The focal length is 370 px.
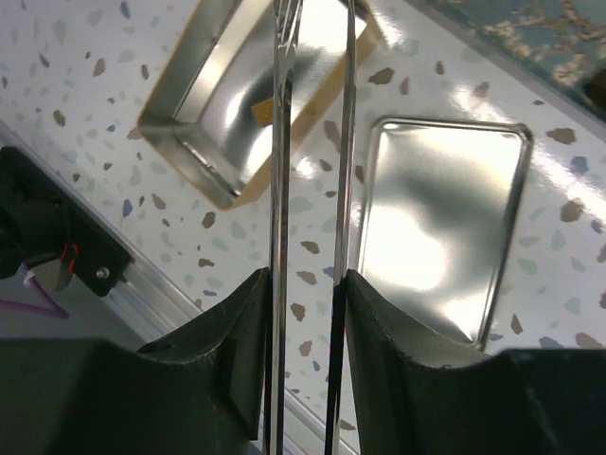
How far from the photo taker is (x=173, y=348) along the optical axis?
0.071 meters

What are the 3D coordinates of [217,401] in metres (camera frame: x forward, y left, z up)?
(0.062, 0.016, -0.028)

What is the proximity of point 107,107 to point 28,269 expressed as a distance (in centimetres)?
24.9

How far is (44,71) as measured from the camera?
39.4cm

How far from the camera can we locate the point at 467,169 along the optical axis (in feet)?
0.956

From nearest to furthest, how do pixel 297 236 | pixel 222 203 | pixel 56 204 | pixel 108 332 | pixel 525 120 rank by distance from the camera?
pixel 525 120 < pixel 222 203 < pixel 297 236 < pixel 56 204 < pixel 108 332

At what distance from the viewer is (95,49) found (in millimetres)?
368

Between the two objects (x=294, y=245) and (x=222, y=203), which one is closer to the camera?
(x=222, y=203)

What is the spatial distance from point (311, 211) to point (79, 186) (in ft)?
0.908

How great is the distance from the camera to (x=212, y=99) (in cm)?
34.1

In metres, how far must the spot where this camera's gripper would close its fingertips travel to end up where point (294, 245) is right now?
0.204

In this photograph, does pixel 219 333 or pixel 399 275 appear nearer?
pixel 219 333

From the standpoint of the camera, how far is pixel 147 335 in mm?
435

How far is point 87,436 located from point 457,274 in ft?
1.039

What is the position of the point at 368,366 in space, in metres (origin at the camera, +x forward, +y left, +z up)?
(0.082, -0.013, -0.029)

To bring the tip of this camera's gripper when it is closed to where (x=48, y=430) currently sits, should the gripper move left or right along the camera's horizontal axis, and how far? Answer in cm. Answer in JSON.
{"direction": "left", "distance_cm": 1.9}

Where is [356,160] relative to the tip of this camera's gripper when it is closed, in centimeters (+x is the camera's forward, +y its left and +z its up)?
(16.7, -4.0, 7.9)

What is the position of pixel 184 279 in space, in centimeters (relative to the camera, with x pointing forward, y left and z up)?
(40.3, 13.7, -5.0)

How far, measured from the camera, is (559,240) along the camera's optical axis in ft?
0.933

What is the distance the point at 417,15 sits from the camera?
27.6cm

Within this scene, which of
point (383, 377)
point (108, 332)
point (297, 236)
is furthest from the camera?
point (108, 332)

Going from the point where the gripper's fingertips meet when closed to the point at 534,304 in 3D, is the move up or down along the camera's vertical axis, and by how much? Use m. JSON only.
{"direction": "down", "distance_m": 0.040}

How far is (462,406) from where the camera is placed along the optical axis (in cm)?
4.1

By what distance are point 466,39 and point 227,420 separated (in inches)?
11.66

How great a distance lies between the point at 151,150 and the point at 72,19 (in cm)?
15.0

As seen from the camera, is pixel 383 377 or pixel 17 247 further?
pixel 17 247

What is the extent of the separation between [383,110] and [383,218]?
0.292ft
